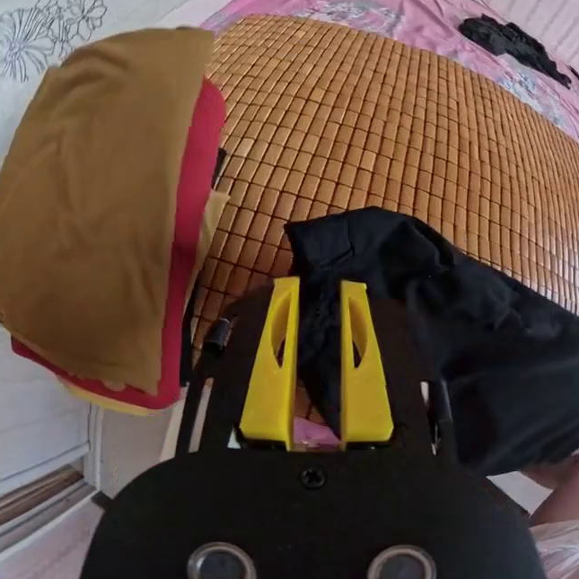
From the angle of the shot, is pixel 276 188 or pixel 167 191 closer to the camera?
pixel 167 191

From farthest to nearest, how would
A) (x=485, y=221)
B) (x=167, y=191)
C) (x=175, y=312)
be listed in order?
1. (x=485, y=221)
2. (x=175, y=312)
3. (x=167, y=191)

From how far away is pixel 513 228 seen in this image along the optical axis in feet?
1.35

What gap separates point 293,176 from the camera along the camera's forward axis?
0.45 m

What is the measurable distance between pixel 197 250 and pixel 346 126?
409mm

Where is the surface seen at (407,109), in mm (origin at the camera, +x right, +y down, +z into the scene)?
(271, -435, 470)

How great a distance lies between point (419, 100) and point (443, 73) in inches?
8.60

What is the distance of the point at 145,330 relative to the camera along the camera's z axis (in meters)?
0.27

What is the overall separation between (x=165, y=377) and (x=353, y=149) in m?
0.52

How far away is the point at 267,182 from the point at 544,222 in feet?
2.26

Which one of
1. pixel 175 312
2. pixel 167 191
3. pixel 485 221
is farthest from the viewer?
pixel 485 221

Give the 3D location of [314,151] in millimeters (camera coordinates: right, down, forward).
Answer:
(45, -278, 463)

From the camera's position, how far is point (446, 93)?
48.0 centimetres

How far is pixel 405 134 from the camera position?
0.46 metres

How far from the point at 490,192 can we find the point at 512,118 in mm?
381

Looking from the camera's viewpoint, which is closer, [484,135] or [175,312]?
[175,312]

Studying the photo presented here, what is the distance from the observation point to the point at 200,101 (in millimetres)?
222

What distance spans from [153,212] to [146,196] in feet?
0.06

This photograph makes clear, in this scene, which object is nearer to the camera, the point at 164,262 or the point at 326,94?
the point at 164,262

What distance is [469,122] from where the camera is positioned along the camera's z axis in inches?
18.13

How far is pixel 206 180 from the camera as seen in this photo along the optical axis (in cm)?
28.5

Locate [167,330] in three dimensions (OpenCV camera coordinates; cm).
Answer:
(-15.4, 5.2, 29.8)

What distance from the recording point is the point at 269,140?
0.47 m
